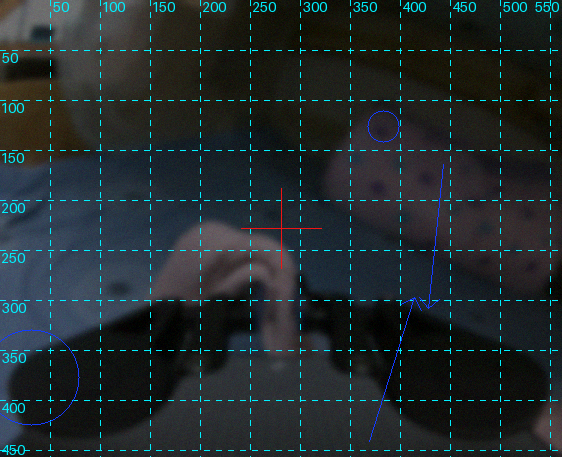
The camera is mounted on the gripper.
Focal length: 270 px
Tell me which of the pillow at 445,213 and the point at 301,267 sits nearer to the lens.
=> point at 301,267
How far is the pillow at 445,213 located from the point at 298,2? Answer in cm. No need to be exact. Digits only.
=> 111
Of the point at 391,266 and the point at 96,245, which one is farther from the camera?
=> point at 391,266
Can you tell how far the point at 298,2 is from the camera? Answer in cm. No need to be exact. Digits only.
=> 96
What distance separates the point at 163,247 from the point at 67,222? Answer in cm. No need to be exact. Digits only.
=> 21
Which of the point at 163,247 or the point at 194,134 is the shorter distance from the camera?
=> point at 163,247
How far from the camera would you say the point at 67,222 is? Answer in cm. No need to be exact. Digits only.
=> 41
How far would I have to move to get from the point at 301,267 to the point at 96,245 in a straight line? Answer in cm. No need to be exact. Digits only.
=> 39
